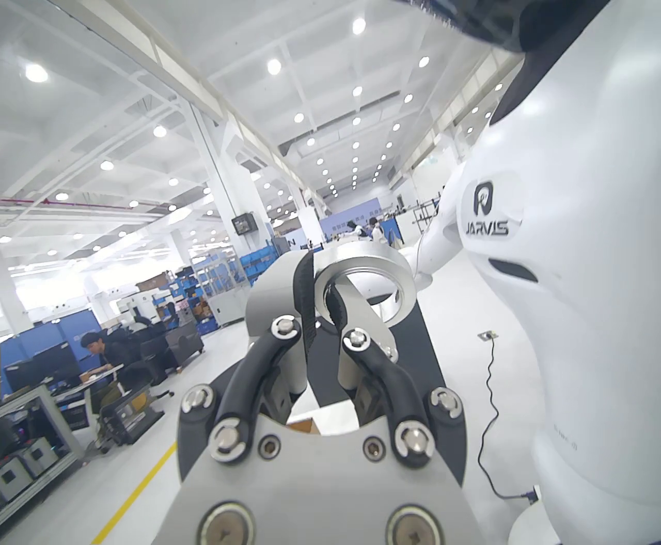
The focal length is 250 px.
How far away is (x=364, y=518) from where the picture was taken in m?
0.05

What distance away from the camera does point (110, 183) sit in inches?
218.11

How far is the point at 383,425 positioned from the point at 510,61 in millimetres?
8758

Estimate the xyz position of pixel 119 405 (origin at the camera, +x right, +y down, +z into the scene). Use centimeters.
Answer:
(-210.7, 134.9, 242.6)

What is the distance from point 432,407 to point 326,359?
141.9 cm

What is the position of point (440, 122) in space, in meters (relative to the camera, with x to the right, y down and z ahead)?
(3.775, -4.913, 7.657)

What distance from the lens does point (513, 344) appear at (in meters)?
1.77

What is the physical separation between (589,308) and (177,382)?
14.751ft

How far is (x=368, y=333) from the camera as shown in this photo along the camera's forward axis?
0.09 metres

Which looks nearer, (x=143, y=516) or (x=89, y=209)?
(x=143, y=516)

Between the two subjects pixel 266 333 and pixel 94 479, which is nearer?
pixel 266 333

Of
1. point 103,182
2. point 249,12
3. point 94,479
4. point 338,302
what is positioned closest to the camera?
point 338,302

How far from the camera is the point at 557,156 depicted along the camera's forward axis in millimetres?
158

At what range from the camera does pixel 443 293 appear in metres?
3.25

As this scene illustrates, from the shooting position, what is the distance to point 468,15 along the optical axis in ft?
0.72

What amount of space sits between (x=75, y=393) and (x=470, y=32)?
12.271ft

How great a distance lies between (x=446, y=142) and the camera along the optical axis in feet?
24.87
